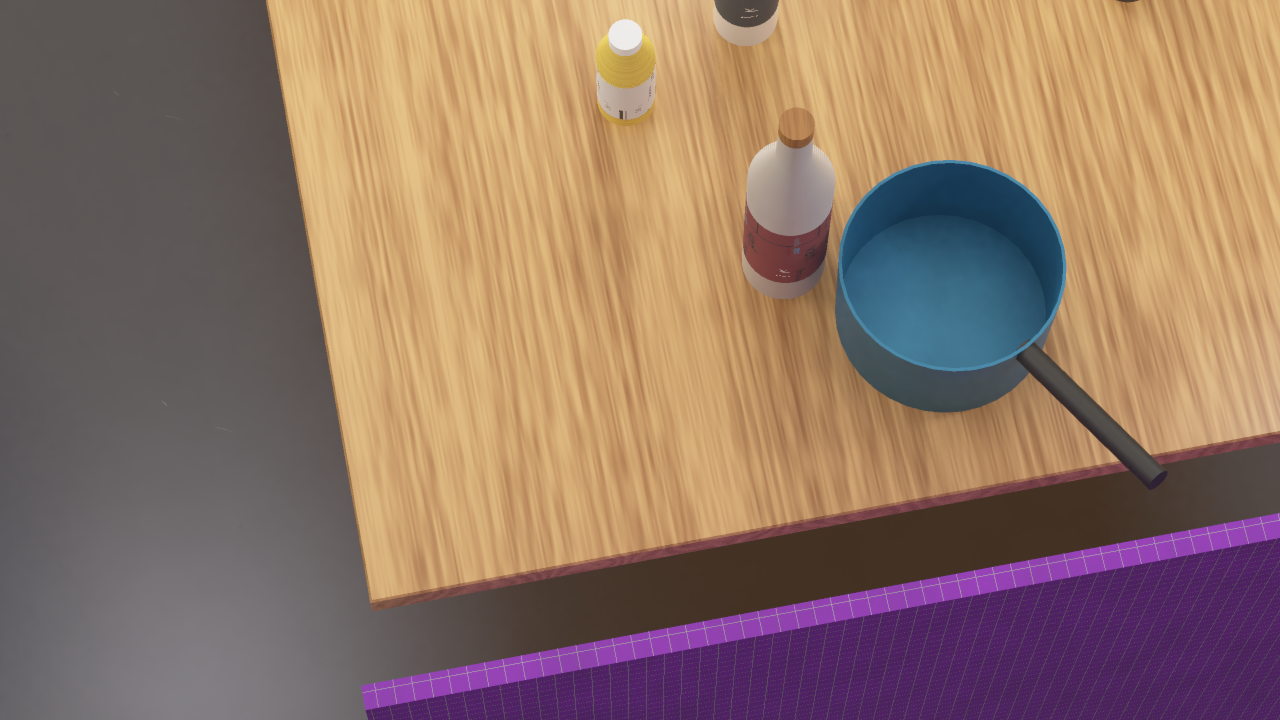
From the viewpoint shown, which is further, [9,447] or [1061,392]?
[9,447]

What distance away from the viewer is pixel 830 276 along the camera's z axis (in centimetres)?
312.5

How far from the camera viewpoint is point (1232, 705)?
324.0 cm

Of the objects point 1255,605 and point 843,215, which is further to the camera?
point 843,215

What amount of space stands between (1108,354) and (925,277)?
0.588 feet

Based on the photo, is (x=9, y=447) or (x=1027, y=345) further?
(x=9, y=447)

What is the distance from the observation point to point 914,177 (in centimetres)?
305.6

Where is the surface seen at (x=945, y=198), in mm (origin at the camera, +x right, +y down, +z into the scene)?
(277, -146, 3108)

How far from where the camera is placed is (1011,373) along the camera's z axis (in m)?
3.026

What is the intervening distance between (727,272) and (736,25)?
23.3 centimetres

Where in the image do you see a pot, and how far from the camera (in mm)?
(961, 297), 3113 mm

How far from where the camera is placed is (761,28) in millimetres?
3179

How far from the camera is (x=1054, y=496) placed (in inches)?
146.03

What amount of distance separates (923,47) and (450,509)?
0.627 m

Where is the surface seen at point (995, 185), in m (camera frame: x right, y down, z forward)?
(0.317, -0.156, 3.057)

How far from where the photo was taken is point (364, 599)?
12.040 ft

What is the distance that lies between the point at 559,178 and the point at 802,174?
33.0cm

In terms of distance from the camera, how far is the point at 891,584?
12.056 ft
